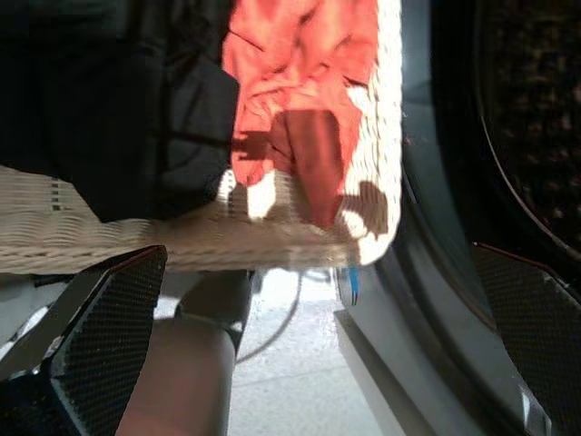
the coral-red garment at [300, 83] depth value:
243mm.
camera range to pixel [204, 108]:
248mm.
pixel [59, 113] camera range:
227mm.
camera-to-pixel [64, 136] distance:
229mm.
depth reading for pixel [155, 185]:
247mm.
